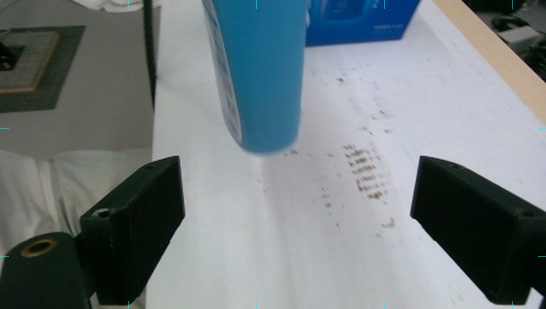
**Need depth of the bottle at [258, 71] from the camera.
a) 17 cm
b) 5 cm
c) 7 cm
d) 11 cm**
d

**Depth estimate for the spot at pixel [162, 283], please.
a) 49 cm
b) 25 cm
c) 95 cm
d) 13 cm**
b

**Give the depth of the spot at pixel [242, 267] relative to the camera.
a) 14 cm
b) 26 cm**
b

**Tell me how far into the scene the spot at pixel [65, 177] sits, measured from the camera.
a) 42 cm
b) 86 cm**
a

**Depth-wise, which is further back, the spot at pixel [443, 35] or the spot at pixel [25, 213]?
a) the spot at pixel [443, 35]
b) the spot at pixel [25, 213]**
a

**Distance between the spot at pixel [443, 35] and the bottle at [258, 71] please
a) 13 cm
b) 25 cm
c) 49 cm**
c

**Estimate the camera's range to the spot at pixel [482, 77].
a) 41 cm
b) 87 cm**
a

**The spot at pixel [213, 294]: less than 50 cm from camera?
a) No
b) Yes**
b

